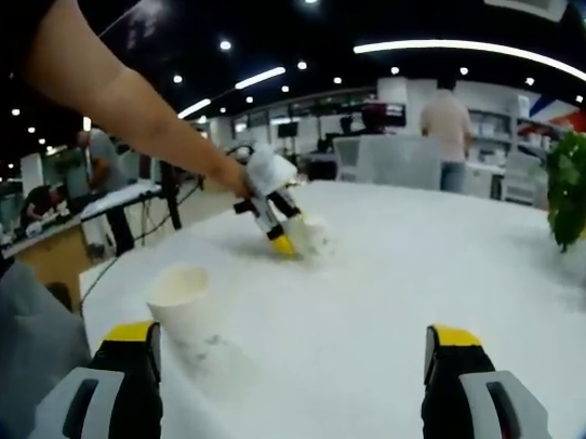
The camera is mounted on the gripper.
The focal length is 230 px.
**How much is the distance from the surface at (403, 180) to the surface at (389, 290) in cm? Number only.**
86.0

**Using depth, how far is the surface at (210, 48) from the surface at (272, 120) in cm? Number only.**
286.5

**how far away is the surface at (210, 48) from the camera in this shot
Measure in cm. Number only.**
281.4

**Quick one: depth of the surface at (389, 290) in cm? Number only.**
31.7

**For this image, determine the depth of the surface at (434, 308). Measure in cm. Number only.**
25.8

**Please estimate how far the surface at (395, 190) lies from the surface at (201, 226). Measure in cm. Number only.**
80.8

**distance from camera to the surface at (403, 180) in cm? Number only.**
101.9

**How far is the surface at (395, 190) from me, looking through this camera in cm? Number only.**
95.3

